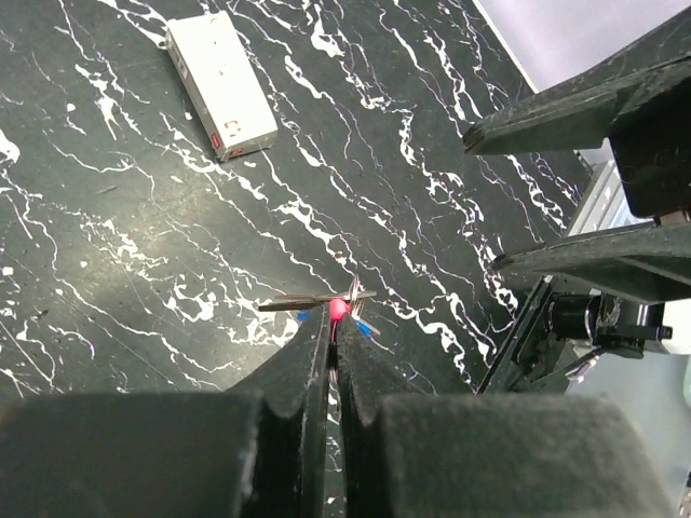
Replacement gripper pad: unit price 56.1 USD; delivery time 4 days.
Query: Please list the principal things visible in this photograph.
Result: White carton, dark gripper jaws, thin items with a pink part, marbled surface, mechanical equipment
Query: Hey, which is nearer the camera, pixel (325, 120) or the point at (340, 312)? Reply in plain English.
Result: The point at (340, 312) is closer to the camera.
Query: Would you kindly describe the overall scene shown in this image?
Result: The image looks past the dark jaws of a gripper towards a black surface with white marble-like veining. A small white carton lies on the surface, and a cluster of thin items with a pink part is visible at the tips of the jaws. Another dark two-pronged gripper and some mechanical equipment appear on the right.
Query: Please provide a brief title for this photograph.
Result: Gripper View Above a Marbled Surface
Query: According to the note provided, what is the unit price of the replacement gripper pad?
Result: 56.1 USD
